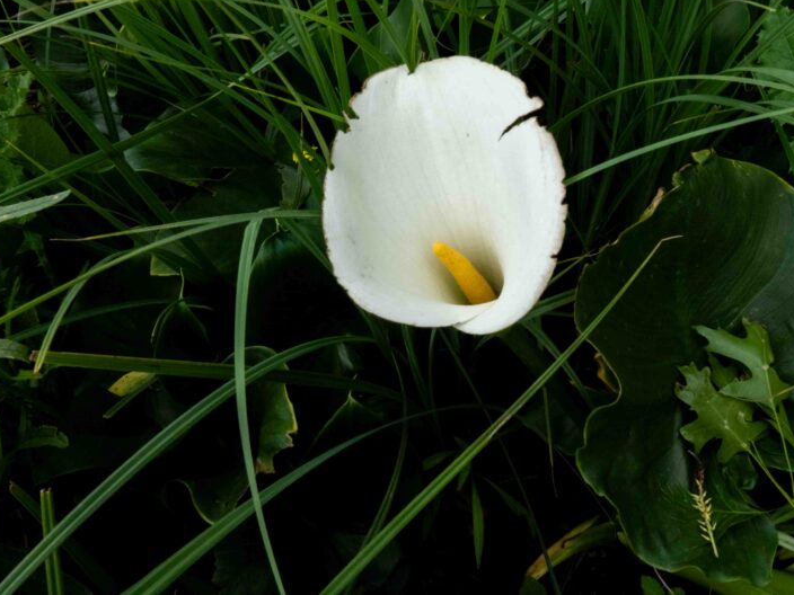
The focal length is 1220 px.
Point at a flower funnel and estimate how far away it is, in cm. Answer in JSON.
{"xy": [446, 198], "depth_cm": 52.5}
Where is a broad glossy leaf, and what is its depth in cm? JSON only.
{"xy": [722, 290], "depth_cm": 55.8}
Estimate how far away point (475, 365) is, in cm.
64.2
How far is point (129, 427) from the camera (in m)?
0.619
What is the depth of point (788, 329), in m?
0.555
